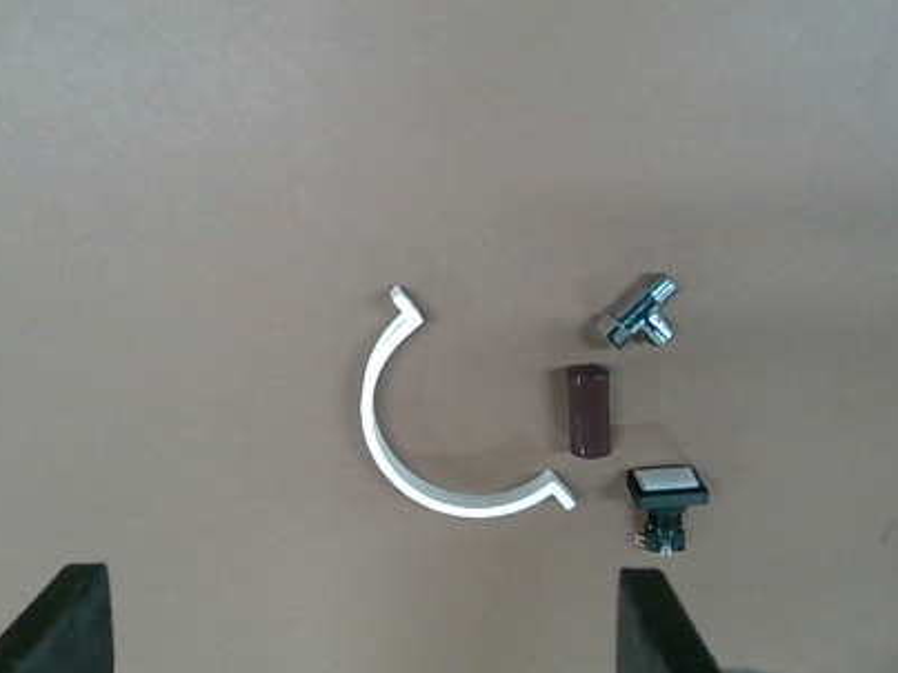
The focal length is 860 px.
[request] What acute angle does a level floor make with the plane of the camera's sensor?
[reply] 14 deg
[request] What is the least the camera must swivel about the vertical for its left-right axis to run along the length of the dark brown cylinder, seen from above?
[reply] 89 deg
